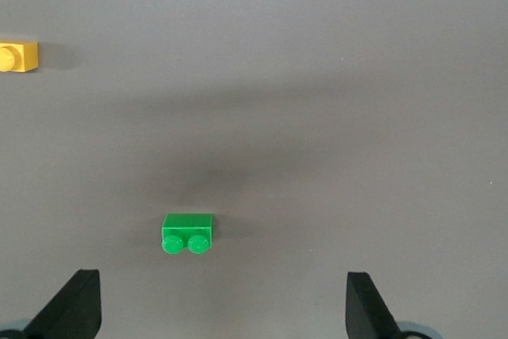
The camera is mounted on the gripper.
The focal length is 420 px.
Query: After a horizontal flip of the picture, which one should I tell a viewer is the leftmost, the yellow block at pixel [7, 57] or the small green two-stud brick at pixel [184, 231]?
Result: the small green two-stud brick
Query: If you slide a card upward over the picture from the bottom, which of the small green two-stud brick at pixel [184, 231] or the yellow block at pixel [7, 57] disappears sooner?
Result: the small green two-stud brick
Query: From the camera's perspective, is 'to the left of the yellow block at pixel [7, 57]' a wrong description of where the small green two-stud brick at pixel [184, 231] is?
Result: yes
